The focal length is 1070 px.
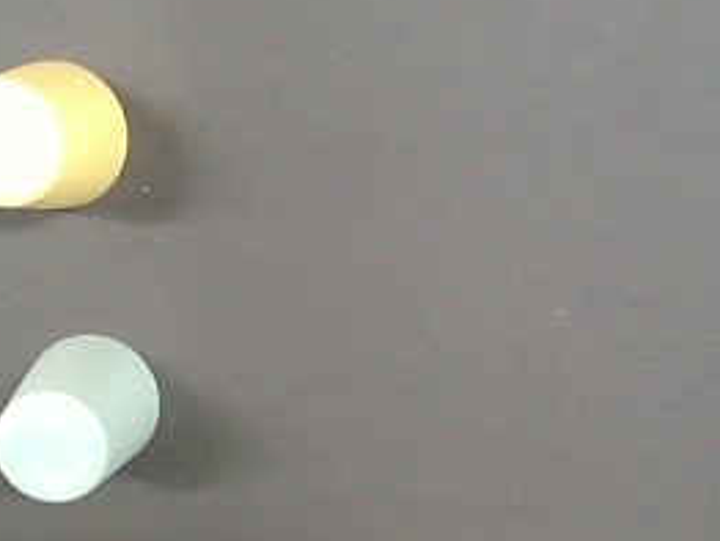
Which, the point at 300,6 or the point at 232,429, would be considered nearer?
the point at 300,6

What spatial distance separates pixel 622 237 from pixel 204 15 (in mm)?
245

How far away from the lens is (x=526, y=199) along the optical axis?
567 mm

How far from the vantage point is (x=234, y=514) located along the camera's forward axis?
596 millimetres

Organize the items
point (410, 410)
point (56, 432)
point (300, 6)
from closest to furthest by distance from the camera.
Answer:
1. point (56, 432)
2. point (300, 6)
3. point (410, 410)

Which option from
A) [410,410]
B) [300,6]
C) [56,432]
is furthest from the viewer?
[410,410]

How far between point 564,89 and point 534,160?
0.038 meters

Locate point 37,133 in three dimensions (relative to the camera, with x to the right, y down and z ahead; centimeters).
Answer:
(-14.3, -6.0, 47.3)

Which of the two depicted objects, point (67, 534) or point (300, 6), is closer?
point (300, 6)

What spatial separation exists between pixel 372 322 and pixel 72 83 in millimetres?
197

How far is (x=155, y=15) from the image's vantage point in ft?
1.806

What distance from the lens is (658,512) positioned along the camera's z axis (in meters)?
0.597

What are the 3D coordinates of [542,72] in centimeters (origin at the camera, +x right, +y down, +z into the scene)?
(9.2, -9.9, 55.7)

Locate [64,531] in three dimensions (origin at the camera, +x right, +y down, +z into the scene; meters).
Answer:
(-0.171, 0.151, 0.597)

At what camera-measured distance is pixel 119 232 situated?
0.569 metres

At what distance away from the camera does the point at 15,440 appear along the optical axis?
49.0 cm

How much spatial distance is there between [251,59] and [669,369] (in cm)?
27.7

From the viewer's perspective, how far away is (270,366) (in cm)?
58.2

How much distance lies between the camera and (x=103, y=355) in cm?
55.5

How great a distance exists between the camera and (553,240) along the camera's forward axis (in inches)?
22.47

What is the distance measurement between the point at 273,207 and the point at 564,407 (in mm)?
193

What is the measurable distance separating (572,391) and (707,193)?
4.93 inches
